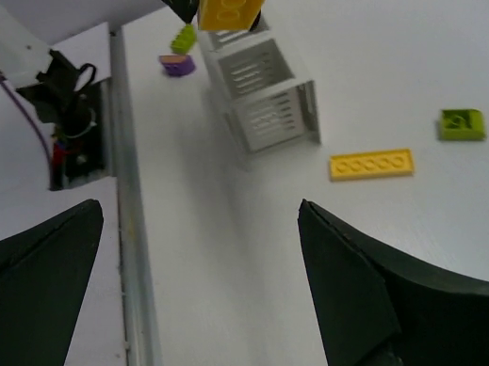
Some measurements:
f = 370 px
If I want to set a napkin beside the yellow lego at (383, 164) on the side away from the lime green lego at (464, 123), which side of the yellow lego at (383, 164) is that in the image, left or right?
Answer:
left
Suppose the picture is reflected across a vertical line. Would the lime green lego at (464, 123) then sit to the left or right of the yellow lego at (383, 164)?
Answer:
left
